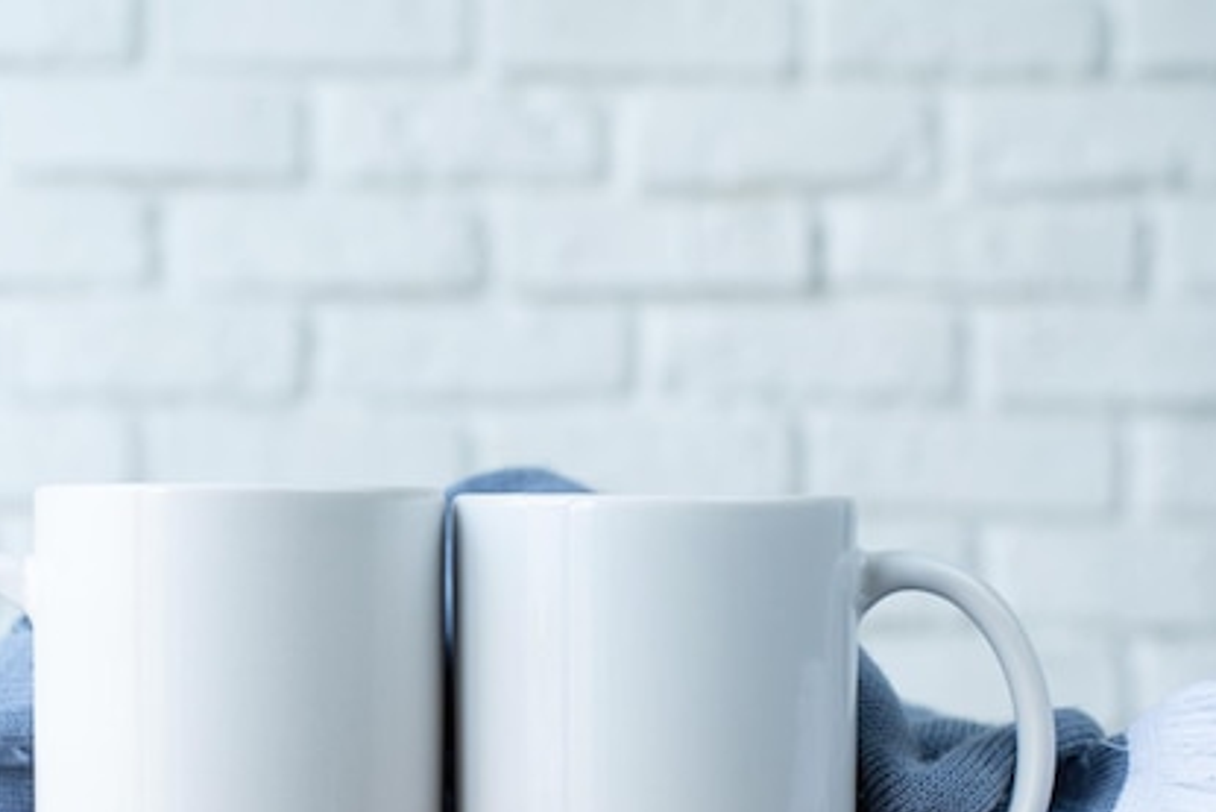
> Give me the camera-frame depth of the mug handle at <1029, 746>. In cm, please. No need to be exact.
Maybe 71cm.
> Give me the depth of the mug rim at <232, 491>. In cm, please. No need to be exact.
Maybe 67cm.
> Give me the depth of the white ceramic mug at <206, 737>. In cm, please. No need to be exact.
Maybe 68cm.
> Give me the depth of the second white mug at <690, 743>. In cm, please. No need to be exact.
Maybe 68cm.
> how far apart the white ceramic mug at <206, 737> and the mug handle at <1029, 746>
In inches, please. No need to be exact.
The distance is about 7in.
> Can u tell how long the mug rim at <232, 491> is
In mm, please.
About 81mm.
